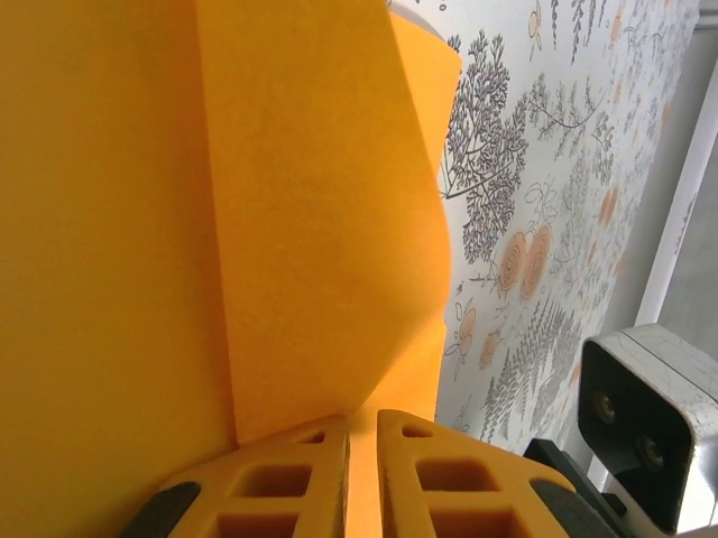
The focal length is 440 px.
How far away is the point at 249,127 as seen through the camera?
6.2 centimetres

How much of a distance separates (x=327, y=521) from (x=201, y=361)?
0.100ft

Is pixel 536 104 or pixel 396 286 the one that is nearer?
pixel 396 286

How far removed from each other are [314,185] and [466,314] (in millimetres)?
107

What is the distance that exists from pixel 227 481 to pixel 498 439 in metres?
0.234

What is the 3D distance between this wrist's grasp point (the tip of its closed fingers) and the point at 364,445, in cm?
0.7

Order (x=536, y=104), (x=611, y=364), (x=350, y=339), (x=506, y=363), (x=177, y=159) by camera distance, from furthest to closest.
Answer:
(x=506, y=363), (x=536, y=104), (x=611, y=364), (x=350, y=339), (x=177, y=159)

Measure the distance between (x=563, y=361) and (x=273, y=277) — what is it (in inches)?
15.44

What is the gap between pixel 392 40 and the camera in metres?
0.068

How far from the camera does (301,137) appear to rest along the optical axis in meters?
0.065

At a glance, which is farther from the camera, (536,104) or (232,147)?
(536,104)

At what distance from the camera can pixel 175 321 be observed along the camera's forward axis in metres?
0.064

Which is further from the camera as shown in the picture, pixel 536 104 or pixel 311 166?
pixel 536 104

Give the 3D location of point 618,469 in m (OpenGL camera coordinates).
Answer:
(0.083, -0.063, -0.137)

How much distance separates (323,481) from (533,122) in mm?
150

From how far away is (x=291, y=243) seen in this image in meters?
0.071

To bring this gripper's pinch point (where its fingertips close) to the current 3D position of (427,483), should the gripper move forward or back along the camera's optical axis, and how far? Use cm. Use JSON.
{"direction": "back", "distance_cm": 3.1}

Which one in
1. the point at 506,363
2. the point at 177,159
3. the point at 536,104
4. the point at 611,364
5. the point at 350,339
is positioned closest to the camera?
the point at 177,159

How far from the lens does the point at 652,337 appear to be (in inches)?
5.01

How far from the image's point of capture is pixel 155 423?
0.065 m

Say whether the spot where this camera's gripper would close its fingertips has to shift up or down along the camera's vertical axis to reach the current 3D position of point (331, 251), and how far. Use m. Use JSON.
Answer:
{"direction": "up", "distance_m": 0.038}

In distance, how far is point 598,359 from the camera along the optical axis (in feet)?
0.430

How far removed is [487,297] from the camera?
174mm

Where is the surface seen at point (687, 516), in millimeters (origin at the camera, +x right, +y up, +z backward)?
(86, -64, -114)

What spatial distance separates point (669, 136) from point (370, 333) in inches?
29.40

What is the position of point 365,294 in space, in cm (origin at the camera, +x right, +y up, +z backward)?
(0.2, -0.5, -8.1)

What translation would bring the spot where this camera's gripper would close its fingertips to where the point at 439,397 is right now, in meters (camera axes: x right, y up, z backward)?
(0.029, -0.012, -0.066)
